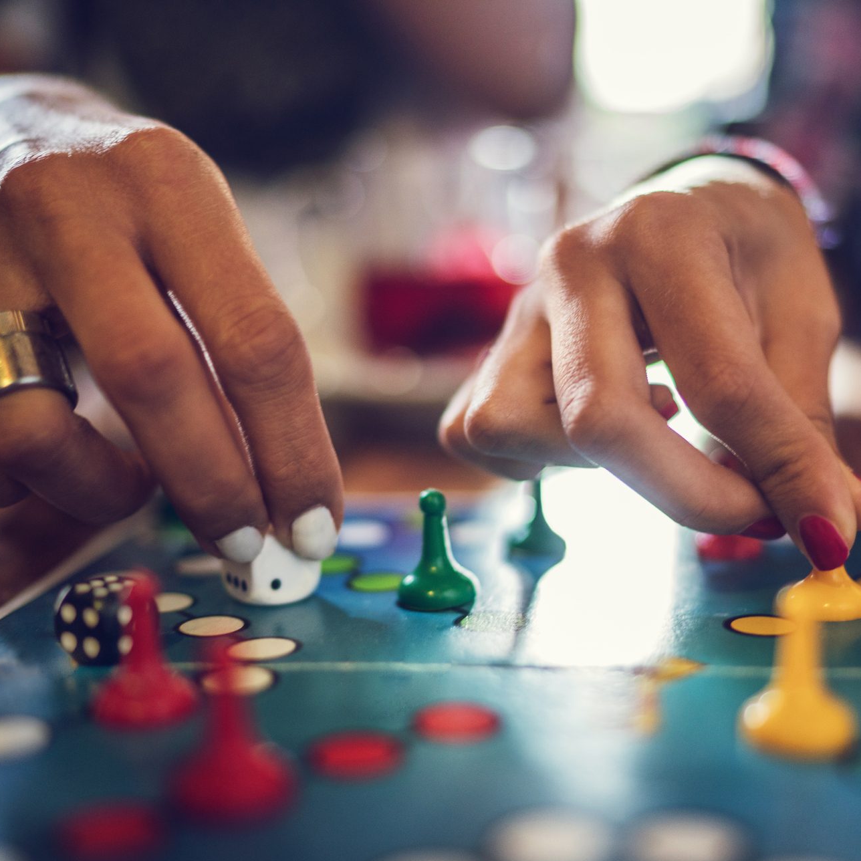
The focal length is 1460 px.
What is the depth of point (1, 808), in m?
0.20
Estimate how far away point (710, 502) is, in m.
0.27
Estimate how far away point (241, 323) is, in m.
0.26
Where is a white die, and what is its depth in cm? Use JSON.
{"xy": [273, 575], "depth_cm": 28.3}
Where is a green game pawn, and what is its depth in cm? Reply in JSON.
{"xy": [436, 565], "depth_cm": 28.5}
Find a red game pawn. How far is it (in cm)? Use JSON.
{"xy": [231, 761], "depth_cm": 20.2}
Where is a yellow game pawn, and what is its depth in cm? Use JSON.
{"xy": [798, 700], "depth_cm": 21.6}
